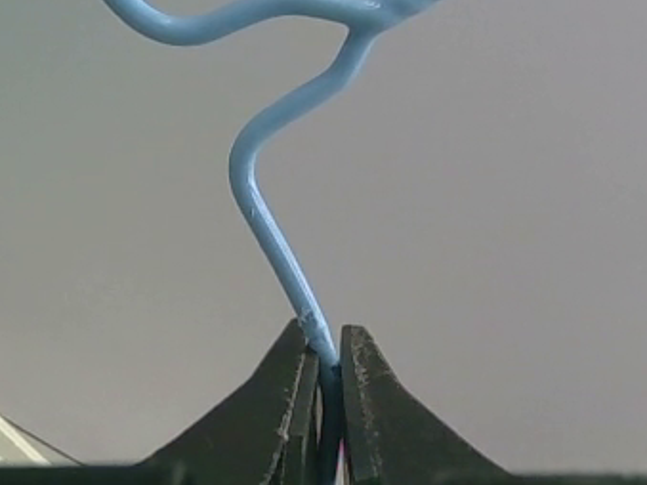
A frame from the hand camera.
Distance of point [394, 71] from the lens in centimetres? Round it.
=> 48 cm
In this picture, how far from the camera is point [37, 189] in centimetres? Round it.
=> 52 cm
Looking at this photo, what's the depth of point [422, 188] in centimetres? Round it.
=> 54 cm
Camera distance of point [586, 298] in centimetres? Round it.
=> 62 cm
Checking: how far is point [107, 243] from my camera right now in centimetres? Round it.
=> 56 cm
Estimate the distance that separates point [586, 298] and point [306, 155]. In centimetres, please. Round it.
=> 28 cm
